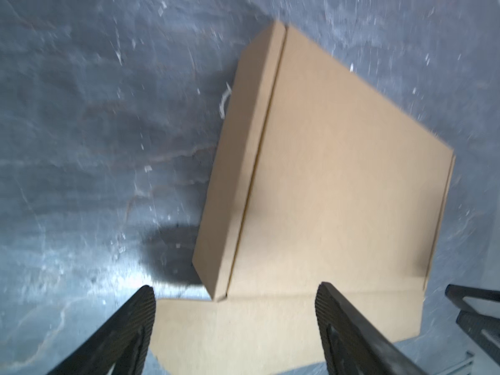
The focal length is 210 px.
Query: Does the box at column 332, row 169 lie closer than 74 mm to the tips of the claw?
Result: No.
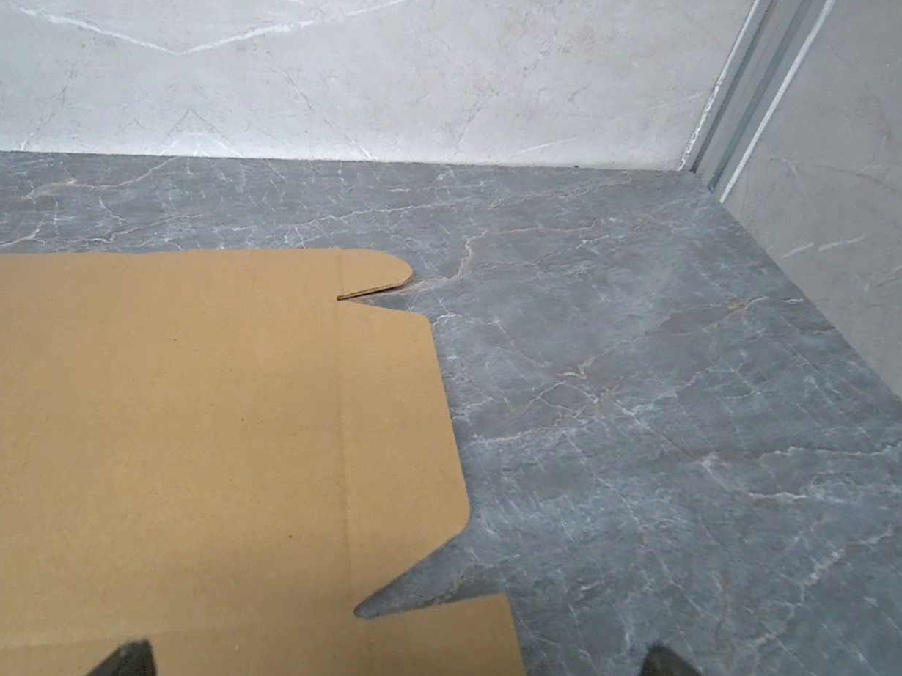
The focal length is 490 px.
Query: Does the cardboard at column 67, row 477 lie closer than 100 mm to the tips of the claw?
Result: No.
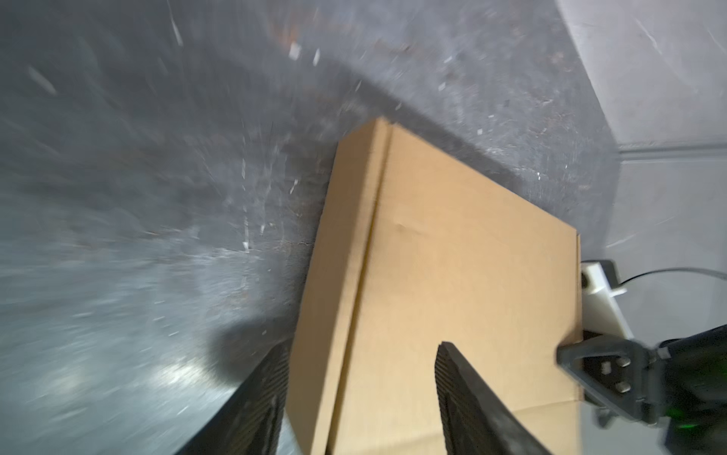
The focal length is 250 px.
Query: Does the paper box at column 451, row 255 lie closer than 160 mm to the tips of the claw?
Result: Yes.
